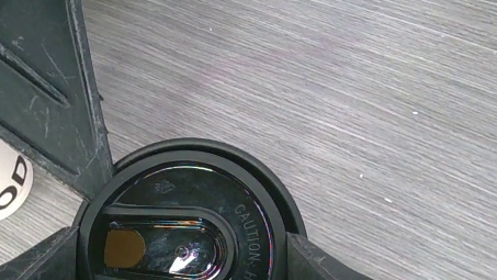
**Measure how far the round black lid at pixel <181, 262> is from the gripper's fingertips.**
0.011 m.

